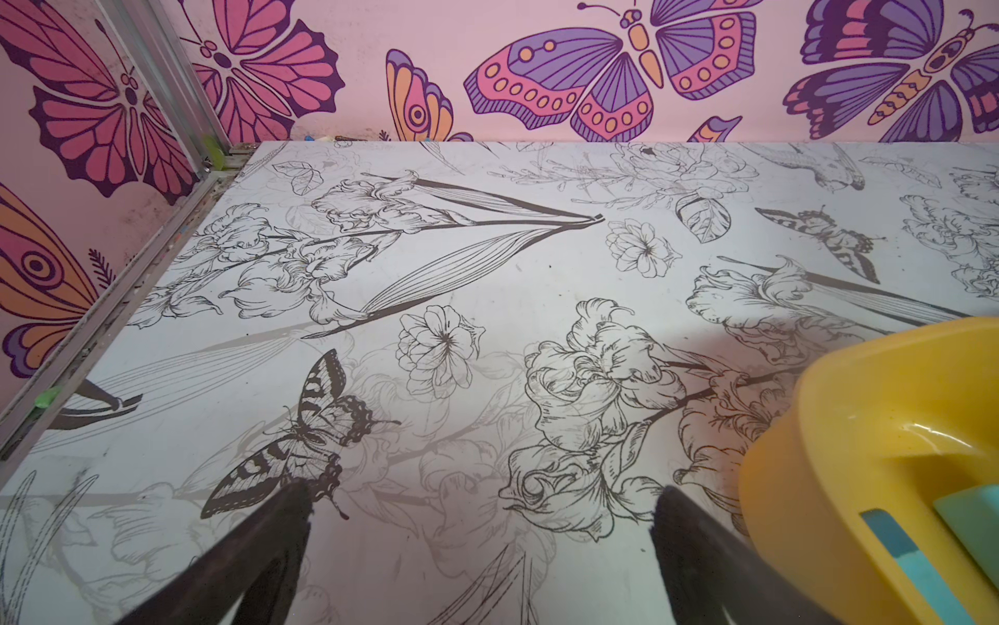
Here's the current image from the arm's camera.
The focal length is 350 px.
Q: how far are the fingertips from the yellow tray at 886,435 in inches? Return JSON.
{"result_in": 8.8}
